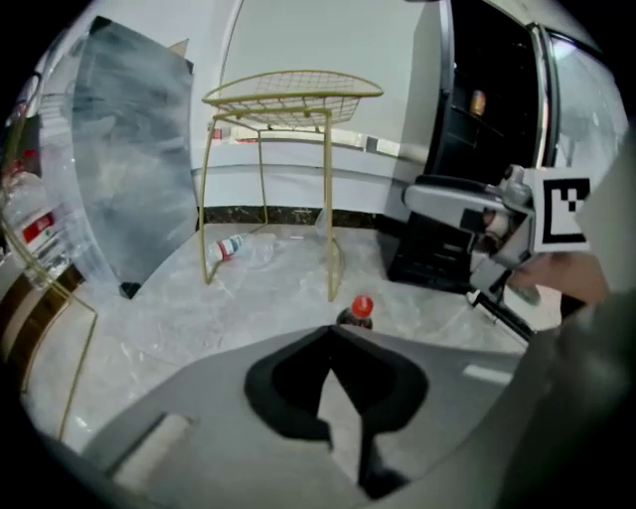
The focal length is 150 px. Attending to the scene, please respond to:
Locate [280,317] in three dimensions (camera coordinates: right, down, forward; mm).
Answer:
(-104, 156, 336)

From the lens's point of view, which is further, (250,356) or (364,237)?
(364,237)

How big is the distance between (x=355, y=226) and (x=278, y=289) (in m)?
0.557

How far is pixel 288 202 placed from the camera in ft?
2.314

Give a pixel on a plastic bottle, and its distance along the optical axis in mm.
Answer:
(226,248), 450 mm

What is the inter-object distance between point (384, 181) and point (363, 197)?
0.439 ft

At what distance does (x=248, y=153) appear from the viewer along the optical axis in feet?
1.825

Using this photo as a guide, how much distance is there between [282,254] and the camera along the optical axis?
54.8 centimetres

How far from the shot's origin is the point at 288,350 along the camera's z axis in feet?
0.227

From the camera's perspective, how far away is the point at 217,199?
644mm

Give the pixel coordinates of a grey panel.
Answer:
[129,149]

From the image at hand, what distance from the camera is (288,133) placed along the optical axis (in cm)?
71.2

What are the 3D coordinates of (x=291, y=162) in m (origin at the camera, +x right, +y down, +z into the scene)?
(-0.144, -0.399, 0.597)

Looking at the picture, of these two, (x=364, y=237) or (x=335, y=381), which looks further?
(x=364, y=237)

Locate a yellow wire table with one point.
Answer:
[289,94]

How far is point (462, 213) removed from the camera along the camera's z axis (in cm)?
9.5

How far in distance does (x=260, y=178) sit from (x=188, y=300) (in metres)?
0.577

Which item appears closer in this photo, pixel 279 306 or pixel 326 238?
pixel 279 306

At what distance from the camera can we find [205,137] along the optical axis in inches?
19.28

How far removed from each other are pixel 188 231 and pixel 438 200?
0.885 m

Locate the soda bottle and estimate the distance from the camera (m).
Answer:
[359,311], 0.194 m

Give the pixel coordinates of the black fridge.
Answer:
[488,109]
